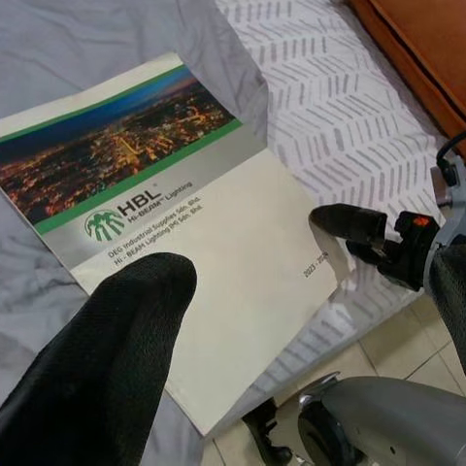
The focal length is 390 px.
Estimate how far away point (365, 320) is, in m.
0.394
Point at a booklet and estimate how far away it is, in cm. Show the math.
Position in the image: (175, 224)
Edges: (71, 96), (283, 346)
Apparent span = √((283 − 71)² + (346 − 96)²) = 328 px
Actual span ≈ 26.9 cm
Distance = focal length × actual span / apparent span = 390 × 26.9 / 328 = 32.0 cm
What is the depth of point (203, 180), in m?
0.326
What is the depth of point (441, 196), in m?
0.290
